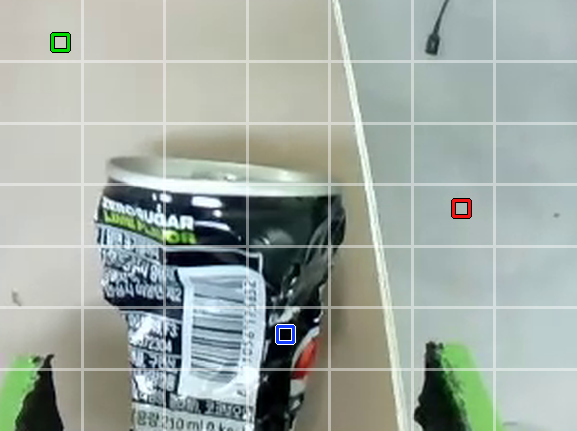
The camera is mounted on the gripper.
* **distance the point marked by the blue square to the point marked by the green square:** 3.8 in.
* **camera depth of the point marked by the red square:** 41.0 in.
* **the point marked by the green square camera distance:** 6.5 in.
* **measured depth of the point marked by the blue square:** 5.2 in.
